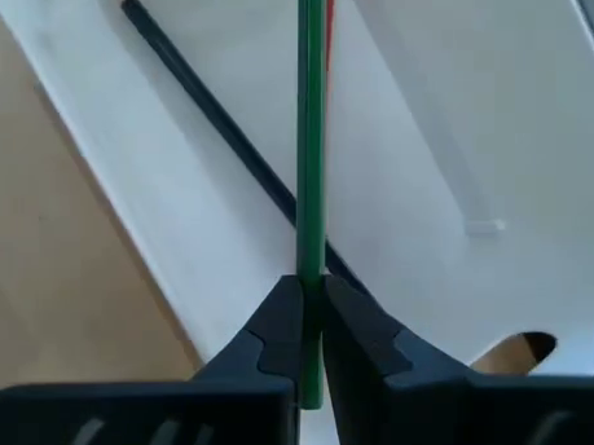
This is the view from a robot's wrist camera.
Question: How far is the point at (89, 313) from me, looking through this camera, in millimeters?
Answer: approximately 153 millimeters

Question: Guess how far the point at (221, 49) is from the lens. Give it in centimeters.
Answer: approximately 16.8 centimeters

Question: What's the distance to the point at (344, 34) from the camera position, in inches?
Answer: approximately 7.2 inches

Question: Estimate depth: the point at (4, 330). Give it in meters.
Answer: approximately 0.144 meters

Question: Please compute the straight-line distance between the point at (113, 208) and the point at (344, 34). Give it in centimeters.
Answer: approximately 12.2 centimeters

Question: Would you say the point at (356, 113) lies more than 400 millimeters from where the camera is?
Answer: no

